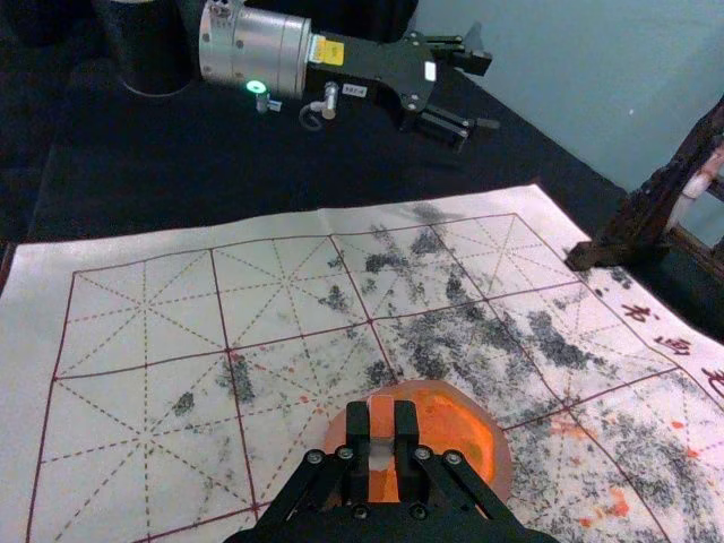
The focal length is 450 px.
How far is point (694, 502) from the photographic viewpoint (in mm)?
245

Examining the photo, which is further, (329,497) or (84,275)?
(84,275)

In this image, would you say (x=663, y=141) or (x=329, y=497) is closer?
(x=329, y=497)

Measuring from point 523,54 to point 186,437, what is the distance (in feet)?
2.117

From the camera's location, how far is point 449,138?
328 mm

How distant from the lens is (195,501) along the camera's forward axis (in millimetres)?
221

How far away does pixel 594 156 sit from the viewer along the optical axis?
1.770ft

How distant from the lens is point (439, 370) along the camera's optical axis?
29.7 cm

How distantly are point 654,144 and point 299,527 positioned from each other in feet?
1.746

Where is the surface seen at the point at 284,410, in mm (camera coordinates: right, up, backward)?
(-44, -82, -262)

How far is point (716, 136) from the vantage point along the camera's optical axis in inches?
12.12

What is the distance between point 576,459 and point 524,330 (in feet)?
0.324

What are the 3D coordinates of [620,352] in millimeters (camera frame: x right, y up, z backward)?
(192, -59, -324)

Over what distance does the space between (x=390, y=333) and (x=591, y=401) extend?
13.7 centimetres

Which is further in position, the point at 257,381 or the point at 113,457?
the point at 257,381

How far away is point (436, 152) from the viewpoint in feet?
1.730

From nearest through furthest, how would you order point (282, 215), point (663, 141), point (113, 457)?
point (113, 457) < point (282, 215) < point (663, 141)

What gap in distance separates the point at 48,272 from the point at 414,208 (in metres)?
0.309

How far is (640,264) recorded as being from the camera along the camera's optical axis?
40.6cm

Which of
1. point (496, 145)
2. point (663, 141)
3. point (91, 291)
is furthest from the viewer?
point (496, 145)

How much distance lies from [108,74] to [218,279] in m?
0.437

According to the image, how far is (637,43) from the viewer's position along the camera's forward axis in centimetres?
47.5

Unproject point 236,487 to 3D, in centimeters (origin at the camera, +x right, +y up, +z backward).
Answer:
(-6.3, -11.1, -22.9)
